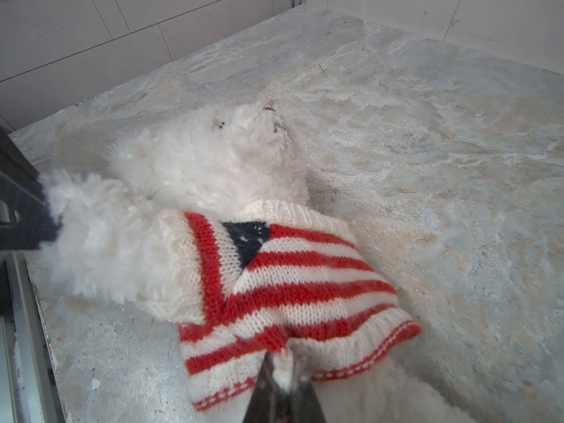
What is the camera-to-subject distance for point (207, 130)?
0.149 meters

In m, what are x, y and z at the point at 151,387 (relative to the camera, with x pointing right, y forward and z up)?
(-0.102, 0.176, -0.129)

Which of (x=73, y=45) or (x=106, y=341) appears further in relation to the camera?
(x=73, y=45)

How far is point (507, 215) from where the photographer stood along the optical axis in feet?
0.801

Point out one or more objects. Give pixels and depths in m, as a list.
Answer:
- sweater (282, 279): 0.102 m

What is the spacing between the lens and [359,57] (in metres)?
0.460

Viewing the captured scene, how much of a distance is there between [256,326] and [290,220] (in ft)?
0.180

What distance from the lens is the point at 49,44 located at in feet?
1.444

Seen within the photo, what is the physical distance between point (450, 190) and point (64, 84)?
2.216 ft

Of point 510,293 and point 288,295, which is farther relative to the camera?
point 510,293

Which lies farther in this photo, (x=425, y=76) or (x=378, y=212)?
(x=425, y=76)

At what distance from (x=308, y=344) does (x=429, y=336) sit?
0.479 feet

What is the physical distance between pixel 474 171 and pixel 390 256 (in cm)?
15.5

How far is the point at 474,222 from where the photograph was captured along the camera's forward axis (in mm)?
242

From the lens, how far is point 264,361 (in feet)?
0.256

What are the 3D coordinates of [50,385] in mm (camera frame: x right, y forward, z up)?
(-190, 182, -133)

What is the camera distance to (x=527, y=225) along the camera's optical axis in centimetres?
23.6

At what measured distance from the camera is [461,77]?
1.298 feet
